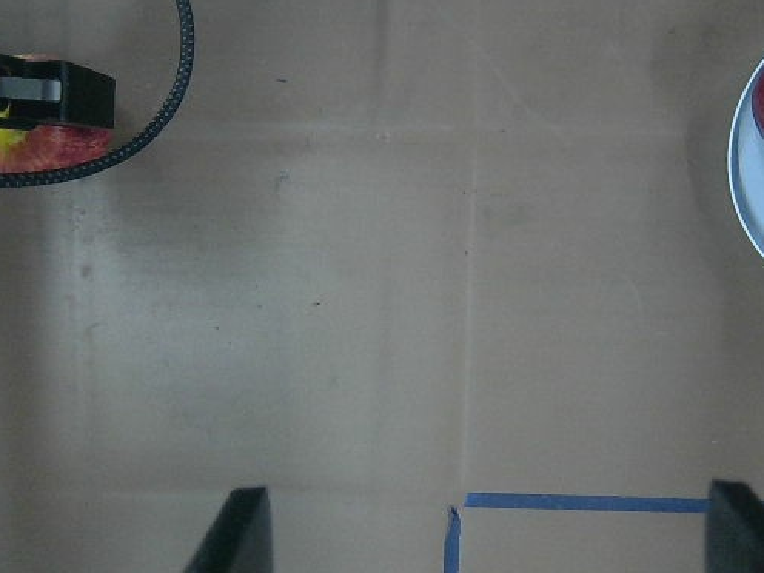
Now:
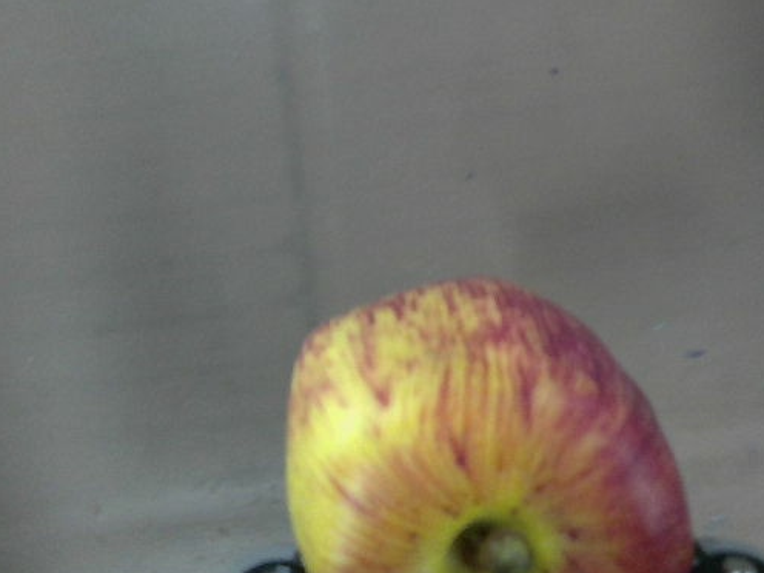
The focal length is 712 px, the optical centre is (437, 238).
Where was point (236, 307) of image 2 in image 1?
[18, 11]
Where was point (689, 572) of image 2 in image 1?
on the gripper
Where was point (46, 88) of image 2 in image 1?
out of view
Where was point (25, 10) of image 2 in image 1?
out of view
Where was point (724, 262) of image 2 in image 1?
[299, 29]
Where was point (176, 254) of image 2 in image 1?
out of view
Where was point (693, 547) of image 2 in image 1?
on the gripper
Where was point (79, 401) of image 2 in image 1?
out of view
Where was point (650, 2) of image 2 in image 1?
out of view
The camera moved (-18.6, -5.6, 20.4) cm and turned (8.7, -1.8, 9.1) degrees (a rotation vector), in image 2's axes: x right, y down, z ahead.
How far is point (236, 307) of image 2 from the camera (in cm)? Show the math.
Same point in image 1: (18, 11)
Lens distortion: small
Without the rotation = (18, 11) rotated by (-8.7, 1.8, -9.1) degrees = (38, 191)
Shift in x = 38 − 236 = -198 px
Pixels from centre = 38 − 437 = -399 px
Depth = (focal length × move right − pixels from centre × move ahead) ÷ shift = (712 × (-18.6) − (-399) × 20.4) ÷ (-198) = (-13243.2 − (-8139.6)) ÷ (-198) = -5103.6 ÷ (-198) = 25.8 cm
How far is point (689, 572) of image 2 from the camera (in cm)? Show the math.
Same point in image 1: it moves with the camera, so can't triangulate
Depth by eye ≈ 11.0 cm
